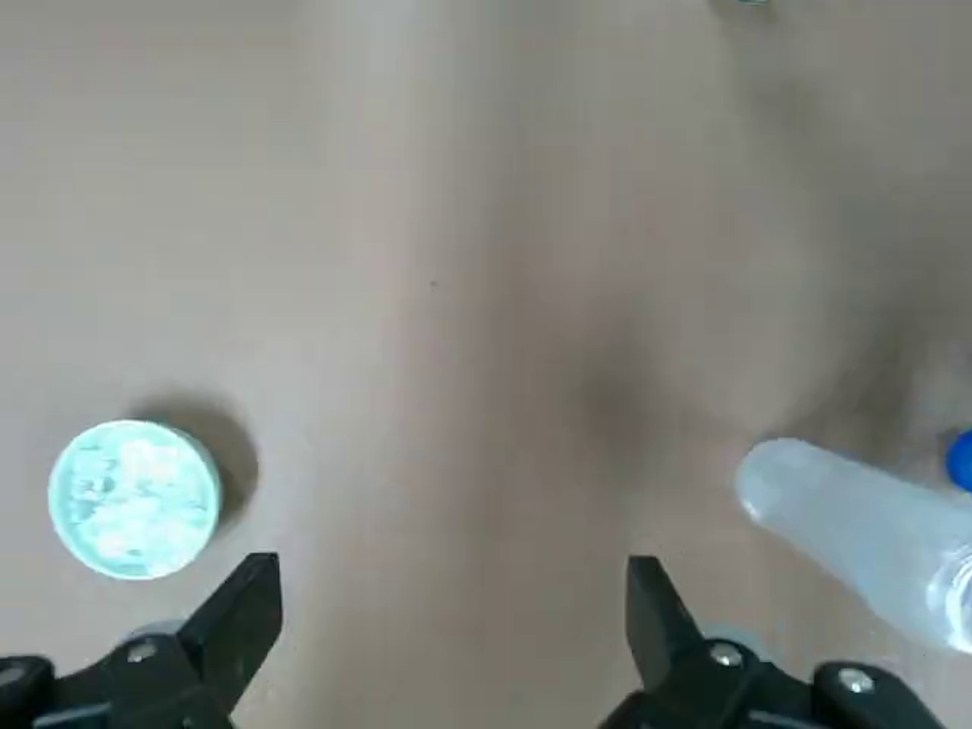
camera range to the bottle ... 354 millimeters
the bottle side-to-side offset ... right by 250 millimeters
